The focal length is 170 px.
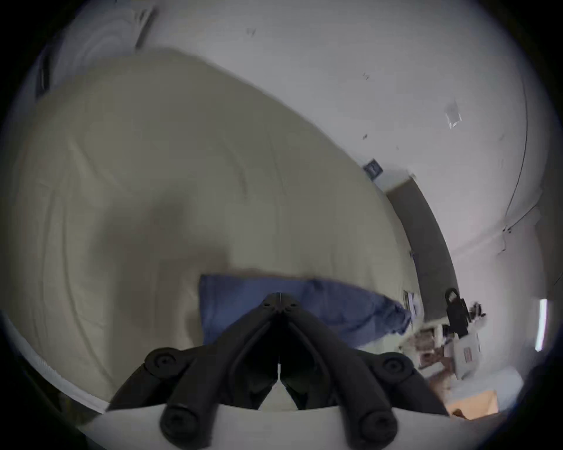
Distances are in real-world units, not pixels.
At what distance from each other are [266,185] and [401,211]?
1.28 m

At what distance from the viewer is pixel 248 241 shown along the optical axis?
0.766ft

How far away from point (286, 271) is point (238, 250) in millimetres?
83

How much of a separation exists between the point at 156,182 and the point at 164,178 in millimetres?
13

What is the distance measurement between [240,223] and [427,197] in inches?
82.93

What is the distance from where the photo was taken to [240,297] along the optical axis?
18.3 cm

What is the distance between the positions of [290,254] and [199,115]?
0.34 m

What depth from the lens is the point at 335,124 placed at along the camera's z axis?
908mm

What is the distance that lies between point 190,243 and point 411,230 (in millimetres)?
1354

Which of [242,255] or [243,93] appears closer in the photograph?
[242,255]

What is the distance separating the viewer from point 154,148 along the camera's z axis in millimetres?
189

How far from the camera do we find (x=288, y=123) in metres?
0.57

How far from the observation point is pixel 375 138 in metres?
0.96

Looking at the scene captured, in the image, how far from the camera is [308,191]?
400 millimetres

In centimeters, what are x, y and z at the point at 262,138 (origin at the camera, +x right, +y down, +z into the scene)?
(-4.9, -22.3, 38.5)

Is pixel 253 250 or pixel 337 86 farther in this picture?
pixel 337 86

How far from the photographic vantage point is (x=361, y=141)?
3.252 feet

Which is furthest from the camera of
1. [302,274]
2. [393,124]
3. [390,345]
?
[393,124]

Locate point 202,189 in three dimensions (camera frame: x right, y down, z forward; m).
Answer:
(-0.116, -0.053, 0.220)

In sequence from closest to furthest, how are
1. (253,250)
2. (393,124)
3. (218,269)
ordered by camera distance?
(218,269), (253,250), (393,124)

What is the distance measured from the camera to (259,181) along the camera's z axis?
0.990ft

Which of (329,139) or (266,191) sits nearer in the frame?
(266,191)

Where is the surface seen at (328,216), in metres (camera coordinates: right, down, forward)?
(0.117, -0.022, 0.409)
